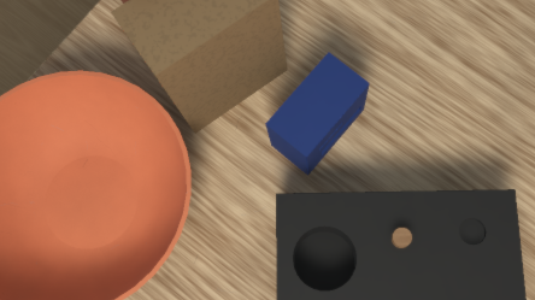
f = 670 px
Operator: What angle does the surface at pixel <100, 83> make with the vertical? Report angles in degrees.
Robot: 21°
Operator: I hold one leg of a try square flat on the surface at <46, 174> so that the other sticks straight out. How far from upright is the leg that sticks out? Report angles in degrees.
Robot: 12°
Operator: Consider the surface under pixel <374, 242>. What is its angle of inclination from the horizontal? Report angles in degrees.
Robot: 0°
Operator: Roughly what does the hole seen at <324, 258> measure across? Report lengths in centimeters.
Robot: 4 centimetres
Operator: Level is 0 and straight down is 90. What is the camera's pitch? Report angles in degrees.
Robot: 76°
